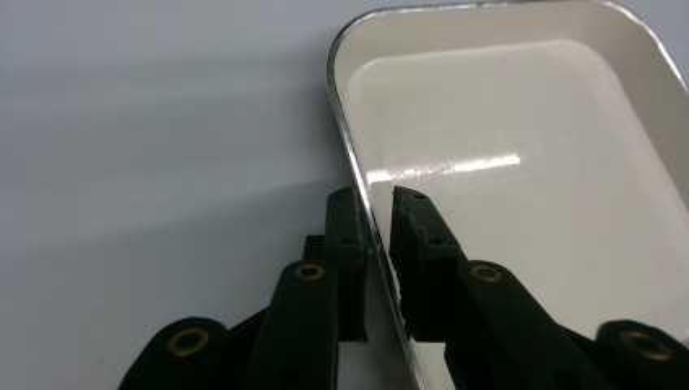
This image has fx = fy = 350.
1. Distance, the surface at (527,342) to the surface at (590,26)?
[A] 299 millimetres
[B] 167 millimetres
B
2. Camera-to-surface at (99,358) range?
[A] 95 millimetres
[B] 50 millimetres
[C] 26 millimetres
A
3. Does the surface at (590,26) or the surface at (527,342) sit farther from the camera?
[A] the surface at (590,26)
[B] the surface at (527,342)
A
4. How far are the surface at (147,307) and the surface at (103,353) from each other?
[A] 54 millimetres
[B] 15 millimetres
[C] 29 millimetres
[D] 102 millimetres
B
